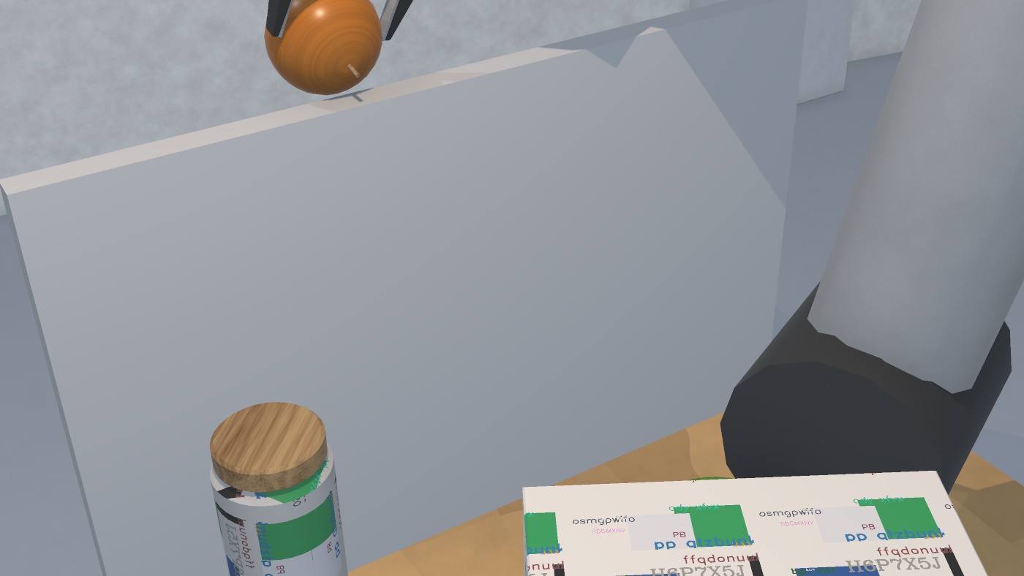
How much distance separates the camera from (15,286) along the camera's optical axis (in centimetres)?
275.0

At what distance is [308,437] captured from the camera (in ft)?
2.088

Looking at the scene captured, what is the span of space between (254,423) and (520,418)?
0.293 metres

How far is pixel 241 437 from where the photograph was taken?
63.7 cm

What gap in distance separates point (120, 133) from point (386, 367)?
2.417 metres

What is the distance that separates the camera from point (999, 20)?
476 millimetres

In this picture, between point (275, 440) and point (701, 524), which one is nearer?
point (701, 524)

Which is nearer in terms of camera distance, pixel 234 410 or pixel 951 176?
pixel 951 176

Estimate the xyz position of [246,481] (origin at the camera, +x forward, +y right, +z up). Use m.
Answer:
(0.619, -0.130, -0.095)

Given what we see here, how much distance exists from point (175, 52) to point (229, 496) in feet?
8.322

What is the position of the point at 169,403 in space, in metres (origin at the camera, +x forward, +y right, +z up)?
(0.741, -0.201, -0.068)

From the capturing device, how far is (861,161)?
3176 mm

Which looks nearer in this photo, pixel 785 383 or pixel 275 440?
pixel 785 383

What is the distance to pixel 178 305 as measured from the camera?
715 millimetres

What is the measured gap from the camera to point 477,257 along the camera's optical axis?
816 millimetres

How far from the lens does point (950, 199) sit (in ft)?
1.702

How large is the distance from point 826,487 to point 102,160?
0.410m
